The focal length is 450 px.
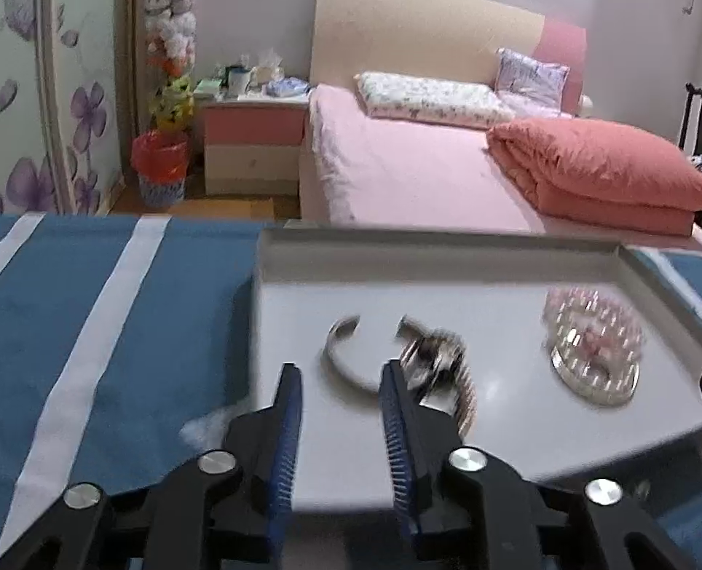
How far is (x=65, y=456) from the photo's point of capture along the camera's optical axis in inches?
6.63

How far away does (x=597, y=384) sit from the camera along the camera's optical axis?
0.242 m

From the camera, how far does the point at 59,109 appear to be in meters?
1.094

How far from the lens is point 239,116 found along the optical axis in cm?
167.5

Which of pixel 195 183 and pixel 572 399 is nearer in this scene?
pixel 572 399

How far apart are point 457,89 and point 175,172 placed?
1248mm

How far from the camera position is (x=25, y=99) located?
0.938m

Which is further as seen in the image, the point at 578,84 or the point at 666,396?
the point at 578,84

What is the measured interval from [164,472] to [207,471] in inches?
5.04

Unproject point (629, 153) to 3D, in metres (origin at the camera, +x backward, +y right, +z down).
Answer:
(-1.067, 0.800, -0.363)

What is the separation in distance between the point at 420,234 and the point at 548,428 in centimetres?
15.9

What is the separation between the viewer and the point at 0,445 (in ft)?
0.527

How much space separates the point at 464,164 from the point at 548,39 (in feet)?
3.772

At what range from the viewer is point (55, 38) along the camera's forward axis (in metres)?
0.971

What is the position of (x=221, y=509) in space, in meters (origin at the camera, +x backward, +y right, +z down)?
(-0.068, -0.022, 0.039)

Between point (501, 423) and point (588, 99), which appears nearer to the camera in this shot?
point (501, 423)

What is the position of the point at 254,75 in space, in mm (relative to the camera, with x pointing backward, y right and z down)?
(-1745, -412, -894)

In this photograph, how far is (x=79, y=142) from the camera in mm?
1313

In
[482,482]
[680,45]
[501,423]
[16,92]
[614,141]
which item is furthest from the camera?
[680,45]

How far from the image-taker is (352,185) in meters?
1.121

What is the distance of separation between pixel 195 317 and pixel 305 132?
63.56 inches

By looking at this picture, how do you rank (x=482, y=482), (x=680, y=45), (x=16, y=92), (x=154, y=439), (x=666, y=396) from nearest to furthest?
(x=482, y=482), (x=154, y=439), (x=666, y=396), (x=16, y=92), (x=680, y=45)

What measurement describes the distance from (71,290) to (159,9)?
1739 mm
